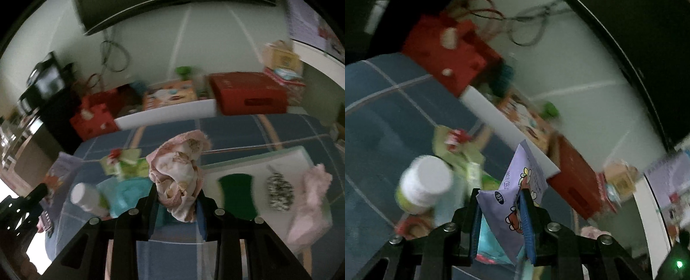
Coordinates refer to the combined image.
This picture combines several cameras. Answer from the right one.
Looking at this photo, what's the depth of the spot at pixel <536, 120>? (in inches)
27.2 in
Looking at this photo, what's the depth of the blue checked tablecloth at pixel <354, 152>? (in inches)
7.2 in
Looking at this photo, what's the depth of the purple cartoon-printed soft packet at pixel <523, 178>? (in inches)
5.6 in
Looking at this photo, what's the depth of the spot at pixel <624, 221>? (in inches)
46.7 in
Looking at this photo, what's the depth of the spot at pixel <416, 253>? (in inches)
2.2 in
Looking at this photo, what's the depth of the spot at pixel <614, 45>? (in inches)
19.2 in
